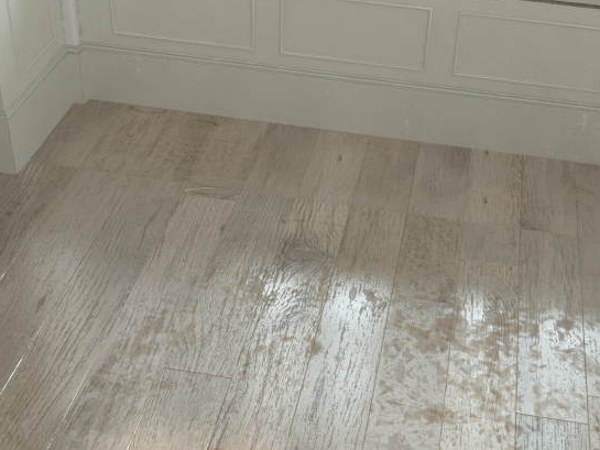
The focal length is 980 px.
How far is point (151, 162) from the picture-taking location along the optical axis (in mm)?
2785

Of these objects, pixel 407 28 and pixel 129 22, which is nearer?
pixel 407 28

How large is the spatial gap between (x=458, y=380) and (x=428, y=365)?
7 centimetres

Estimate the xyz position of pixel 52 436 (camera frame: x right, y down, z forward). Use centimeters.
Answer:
(-49, 42, 201)

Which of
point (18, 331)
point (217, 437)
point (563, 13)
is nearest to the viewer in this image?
point (217, 437)

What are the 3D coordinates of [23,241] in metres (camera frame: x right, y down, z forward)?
(-0.69, 0.04, 2.49)

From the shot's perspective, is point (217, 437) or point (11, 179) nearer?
point (217, 437)

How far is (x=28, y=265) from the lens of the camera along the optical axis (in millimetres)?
2420

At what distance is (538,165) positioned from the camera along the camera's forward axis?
2816 mm

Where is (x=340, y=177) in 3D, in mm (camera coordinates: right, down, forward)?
(115, -134, 2744)

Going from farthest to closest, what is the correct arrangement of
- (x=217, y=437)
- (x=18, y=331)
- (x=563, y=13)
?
(x=563, y=13), (x=18, y=331), (x=217, y=437)

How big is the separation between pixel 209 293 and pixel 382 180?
0.65 metres

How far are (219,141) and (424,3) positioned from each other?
72 centimetres

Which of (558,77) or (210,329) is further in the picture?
(558,77)

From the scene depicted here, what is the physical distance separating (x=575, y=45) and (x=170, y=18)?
116cm

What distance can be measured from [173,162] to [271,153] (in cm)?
28

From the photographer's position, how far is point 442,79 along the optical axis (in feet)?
9.07

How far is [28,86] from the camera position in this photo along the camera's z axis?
2.72m

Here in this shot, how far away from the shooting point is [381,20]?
269 cm

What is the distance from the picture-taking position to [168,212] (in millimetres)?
2596

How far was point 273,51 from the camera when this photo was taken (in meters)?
2.82

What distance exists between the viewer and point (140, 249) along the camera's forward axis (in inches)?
97.5

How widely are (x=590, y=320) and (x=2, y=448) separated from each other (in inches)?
52.1
